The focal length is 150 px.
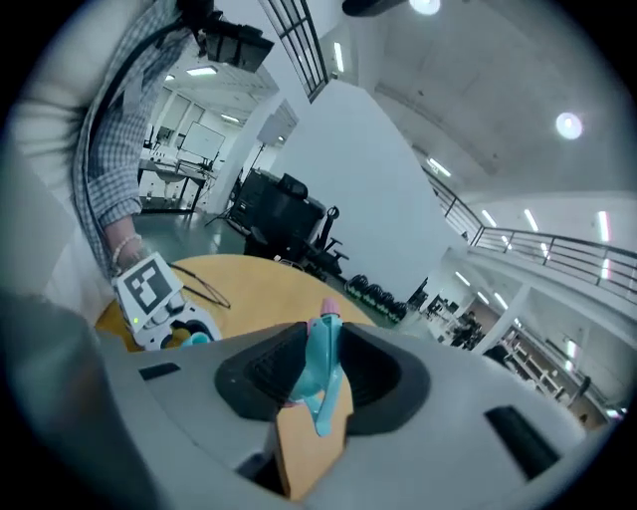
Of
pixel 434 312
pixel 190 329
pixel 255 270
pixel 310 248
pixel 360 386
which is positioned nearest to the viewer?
pixel 360 386

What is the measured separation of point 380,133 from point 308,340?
3371 mm

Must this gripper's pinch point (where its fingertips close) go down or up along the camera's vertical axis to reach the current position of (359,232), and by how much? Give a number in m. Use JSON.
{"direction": "up", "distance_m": 0.407}

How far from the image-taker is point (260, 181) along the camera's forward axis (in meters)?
2.222

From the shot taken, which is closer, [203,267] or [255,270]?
[203,267]

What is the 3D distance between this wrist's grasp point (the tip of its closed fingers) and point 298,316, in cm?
44.0

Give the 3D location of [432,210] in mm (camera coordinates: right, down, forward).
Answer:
(2172, -817, 2531)

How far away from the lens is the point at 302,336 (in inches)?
3.76

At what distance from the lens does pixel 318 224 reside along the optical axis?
227.4 centimetres

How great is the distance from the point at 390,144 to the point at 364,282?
2671mm

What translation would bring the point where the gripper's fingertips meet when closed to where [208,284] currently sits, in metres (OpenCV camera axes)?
(-0.319, 0.040, 0.257)

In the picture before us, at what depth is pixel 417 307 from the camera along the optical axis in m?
4.063

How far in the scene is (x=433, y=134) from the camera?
2.559m

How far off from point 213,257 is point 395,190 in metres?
2.908

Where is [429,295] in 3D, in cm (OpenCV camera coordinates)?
(338.9, 138.0, 408.3)

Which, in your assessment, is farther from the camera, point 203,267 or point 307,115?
point 307,115

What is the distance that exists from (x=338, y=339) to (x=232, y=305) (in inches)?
15.27

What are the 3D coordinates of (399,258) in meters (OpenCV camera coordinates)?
(1.505, 0.129, 2.748)

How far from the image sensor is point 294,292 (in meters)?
0.604

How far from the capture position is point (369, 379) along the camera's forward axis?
7.3 centimetres

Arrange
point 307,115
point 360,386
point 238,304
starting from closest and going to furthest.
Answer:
point 360,386, point 238,304, point 307,115

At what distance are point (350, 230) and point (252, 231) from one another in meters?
1.931

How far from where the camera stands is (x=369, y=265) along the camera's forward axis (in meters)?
2.802

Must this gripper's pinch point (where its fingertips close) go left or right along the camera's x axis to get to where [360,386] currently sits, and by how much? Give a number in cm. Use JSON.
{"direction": "right", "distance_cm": 3.3}

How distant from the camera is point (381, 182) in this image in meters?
2.487

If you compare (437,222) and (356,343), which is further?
(437,222)

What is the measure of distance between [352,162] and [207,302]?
9.434 ft
